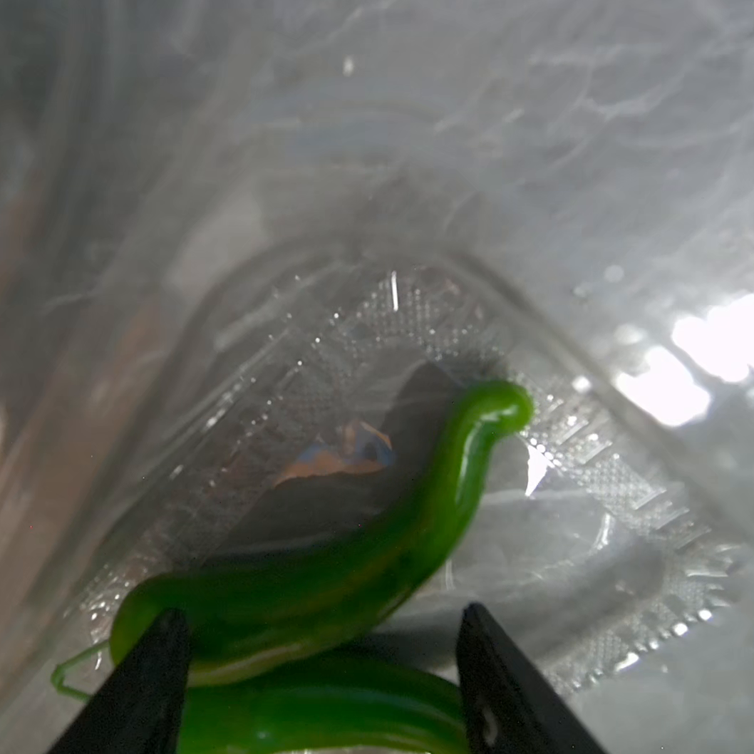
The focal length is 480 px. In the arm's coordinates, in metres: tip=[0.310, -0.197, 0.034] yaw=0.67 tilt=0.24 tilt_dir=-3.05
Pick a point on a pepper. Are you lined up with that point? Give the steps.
Pepper: at (278, 609)
Spot straight below the gripper: (334, 606)
Error right in the image ≈ -0.011 m
Error up in the image ≈ -0.001 m
Image right, in the arm's axes = (cos(yaw), sin(yaw)) = (cos(0.67), sin(0.67)) = (0.784, 0.621)
Image up, in the arm's axes = (-sin(yaw), cos(yaw)) = (-0.621, 0.784)
Move = error right * image right + error up * image up = -0.011 * (0.784, 0.621) + (-0.001) * (-0.621, 0.784) = (-0.008, -0.008) m
New position = tip + move = (0.310, -0.197) + (-0.008, -0.008) = (0.302, -0.205) m
Distance to move = sqrt((-0.008)^2 + (-0.008)^2) = 0.011 m
Lined up (within 0.02 m)? 0.011 < 0.02, so yes
